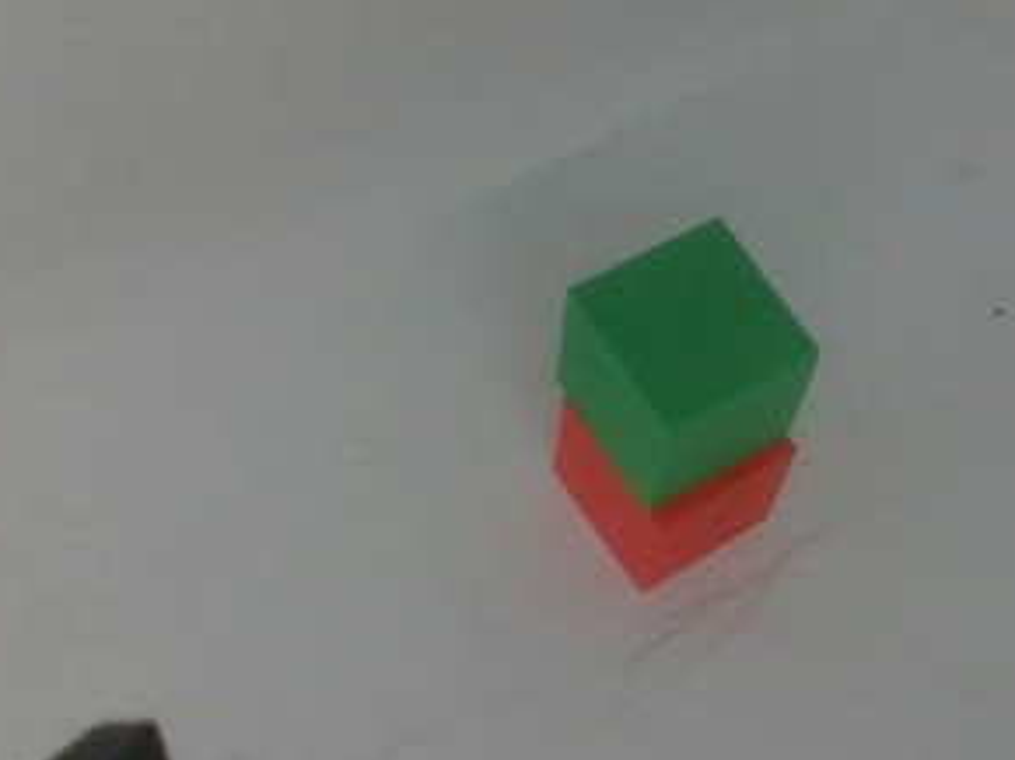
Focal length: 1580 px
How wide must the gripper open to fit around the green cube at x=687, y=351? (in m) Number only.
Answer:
0.063
